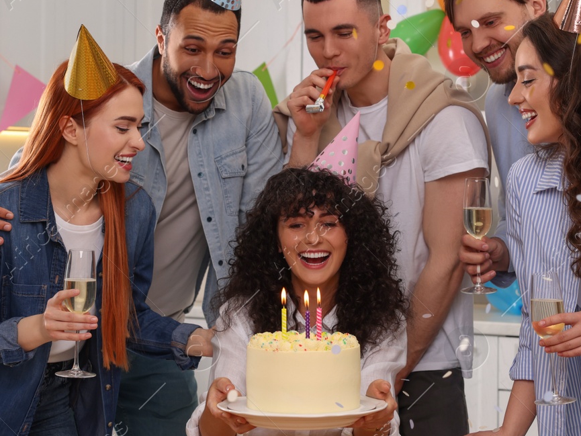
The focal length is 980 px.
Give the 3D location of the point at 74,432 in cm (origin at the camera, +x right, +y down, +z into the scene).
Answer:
(-43, 43, 201)

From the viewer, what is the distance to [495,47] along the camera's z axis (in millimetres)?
2041

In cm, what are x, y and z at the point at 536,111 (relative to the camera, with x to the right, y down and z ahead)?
(45, -19, 176)

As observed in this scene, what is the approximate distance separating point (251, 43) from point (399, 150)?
6.63 ft

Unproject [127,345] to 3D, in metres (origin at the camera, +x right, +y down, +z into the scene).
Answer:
(-0.34, 0.27, 2.06)

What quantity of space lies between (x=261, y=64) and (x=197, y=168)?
1.71 metres

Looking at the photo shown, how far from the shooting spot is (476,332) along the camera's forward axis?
3304 mm

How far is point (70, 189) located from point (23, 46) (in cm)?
192

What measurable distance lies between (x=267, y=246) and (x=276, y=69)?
207 centimetres

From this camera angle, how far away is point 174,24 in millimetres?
2158

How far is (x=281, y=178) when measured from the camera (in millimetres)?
2006

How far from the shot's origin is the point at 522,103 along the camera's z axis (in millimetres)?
1772

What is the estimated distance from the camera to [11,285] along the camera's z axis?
192 cm

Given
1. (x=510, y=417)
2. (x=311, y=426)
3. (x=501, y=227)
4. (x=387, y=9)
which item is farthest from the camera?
(x=387, y=9)

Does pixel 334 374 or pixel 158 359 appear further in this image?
pixel 158 359

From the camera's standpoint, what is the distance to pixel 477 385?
3343 mm

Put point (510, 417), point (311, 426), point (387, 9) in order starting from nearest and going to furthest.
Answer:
1. point (311, 426)
2. point (510, 417)
3. point (387, 9)

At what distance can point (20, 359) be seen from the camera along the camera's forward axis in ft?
5.96

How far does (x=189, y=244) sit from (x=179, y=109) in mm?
320

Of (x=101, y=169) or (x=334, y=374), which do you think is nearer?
(x=334, y=374)

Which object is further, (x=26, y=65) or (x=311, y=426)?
(x=26, y=65)

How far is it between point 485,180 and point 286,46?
2.13 meters

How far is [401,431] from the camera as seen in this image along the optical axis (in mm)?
2099
